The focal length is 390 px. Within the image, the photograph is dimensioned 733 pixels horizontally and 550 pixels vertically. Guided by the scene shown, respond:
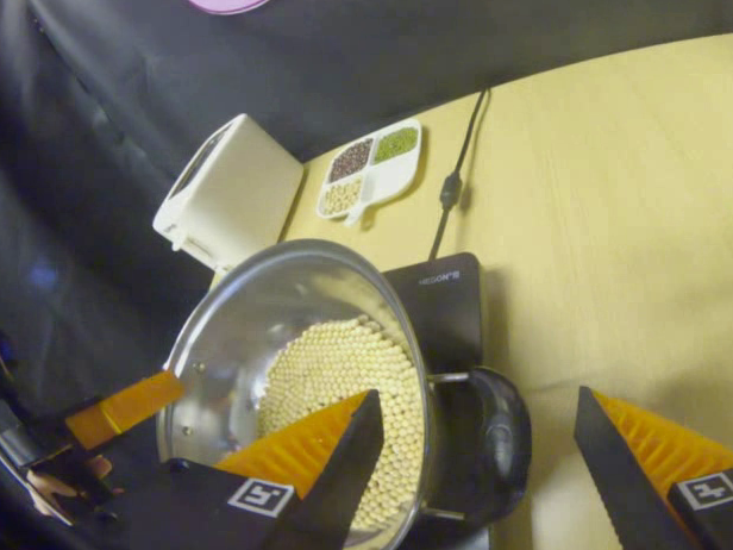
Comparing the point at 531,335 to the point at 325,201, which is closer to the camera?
the point at 531,335

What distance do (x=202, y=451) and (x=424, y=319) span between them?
23.8cm

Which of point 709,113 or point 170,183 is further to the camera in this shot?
point 170,183

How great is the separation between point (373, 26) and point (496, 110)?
0.681ft

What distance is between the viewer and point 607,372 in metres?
0.211

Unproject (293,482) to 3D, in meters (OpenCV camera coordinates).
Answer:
(-0.025, 0.066, 0.093)

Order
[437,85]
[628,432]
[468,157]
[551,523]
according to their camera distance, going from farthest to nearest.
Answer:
1. [437,85]
2. [468,157]
3. [551,523]
4. [628,432]

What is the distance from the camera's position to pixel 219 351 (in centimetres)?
31.7

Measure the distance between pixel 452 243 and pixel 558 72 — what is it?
330mm

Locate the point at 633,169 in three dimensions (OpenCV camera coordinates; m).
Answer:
(0.233, -0.107, 0.266)

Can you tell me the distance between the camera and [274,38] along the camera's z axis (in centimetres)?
41.3

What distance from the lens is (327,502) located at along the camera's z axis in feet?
0.300

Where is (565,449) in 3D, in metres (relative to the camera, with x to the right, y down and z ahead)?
(0.120, 0.135, 0.203)

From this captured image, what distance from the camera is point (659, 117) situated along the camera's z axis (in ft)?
0.883

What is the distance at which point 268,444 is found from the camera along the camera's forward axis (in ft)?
0.379

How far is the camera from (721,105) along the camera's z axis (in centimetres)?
22.2

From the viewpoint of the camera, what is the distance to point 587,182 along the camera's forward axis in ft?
0.959

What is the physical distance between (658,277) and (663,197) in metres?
0.087

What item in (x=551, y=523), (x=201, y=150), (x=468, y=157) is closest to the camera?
(x=551, y=523)

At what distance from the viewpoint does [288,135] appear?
57.8 cm

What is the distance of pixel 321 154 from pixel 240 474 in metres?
0.600

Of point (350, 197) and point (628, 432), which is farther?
point (350, 197)

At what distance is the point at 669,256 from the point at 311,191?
50.0 centimetres
